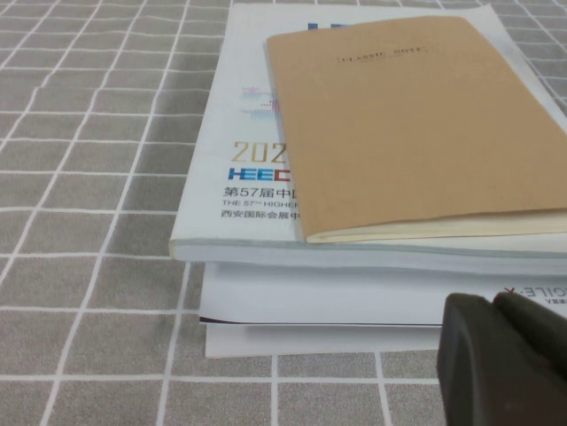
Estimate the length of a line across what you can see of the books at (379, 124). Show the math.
Physical size ≈ 15.5 cm
Edge pixels: (285, 134), (545, 109)
Size in the image = sqrt((545 - 285)^2 + (134 - 109)^2) = 261 px
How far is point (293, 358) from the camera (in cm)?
25.0
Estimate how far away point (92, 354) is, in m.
0.251
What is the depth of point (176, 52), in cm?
49.6
